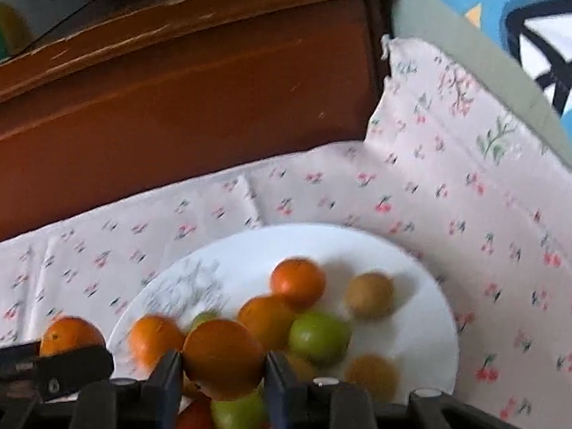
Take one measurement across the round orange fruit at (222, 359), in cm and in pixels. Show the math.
Actual span ≈ 2.2 cm
Edge pixels: (195, 383), (251, 335)
Span in the image = √((251 - 195)² + (383 - 335)²) = 74 px
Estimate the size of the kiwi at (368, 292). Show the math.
Actual span ≈ 2.7 cm
Edge pixels: (365, 273), (374, 319)
Span in the image = √((374 - 365)² + (319 - 273)²) = 47 px
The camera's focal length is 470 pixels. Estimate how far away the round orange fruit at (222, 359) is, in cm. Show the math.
Depth = focal length × actual span / span in the image = 470 × 2.2 / 74 = 14.0 cm
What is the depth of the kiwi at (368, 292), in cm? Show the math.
Depth = focal length × actual span / span in the image = 470 × 2.7 / 47 = 27.0 cm
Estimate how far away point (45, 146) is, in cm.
39.4
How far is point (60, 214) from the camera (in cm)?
44.1
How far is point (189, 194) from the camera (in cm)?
41.6
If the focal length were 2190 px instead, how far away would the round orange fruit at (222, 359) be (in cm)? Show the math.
Depth = focal length × actual span / span in the image = 2190 × 2.2 / 74 = 65.1 cm
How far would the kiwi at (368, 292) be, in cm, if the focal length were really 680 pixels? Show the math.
Depth = focal length × actual span / span in the image = 680 × 2.7 / 47 = 39.1 cm
